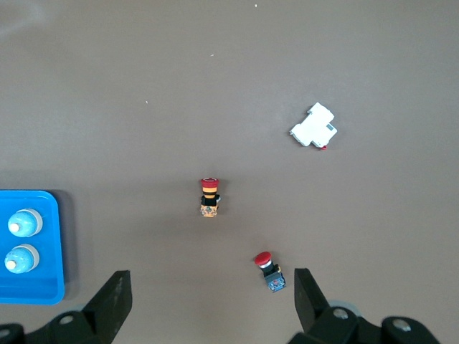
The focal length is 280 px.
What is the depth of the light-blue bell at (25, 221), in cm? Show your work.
Physical size ≈ 6.1 cm
Endpoints: (25, 208), (25, 236)
Size in pixels = 236 - 208 = 28 px
Depth = focal length · physical size / size in pixels = 280 · 6.1 / 28 = 61.0 cm
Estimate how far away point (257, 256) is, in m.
0.600
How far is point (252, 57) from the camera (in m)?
0.557
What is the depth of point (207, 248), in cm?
61.0
